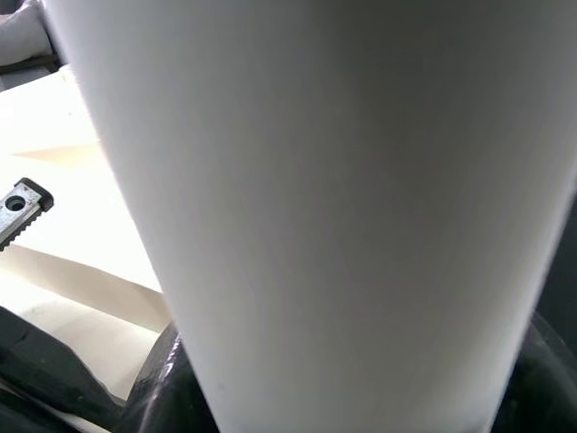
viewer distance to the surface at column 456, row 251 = 0.047 m
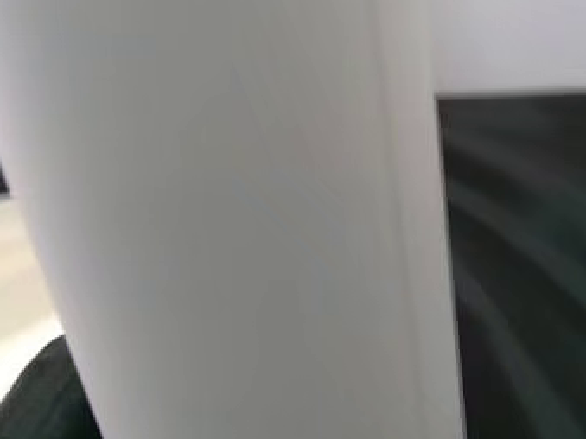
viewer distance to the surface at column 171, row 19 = 0.048 m
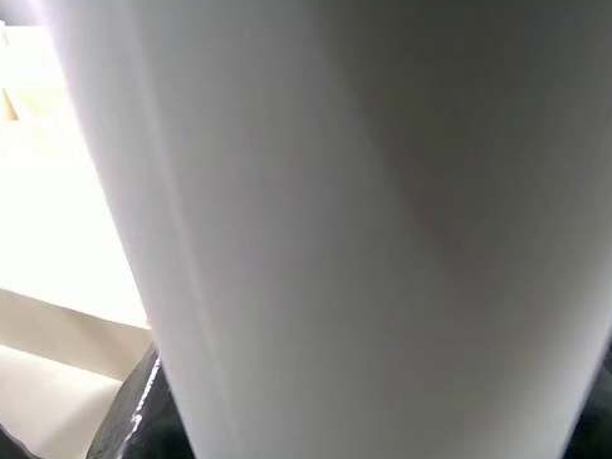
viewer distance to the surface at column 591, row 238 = 0.049 m
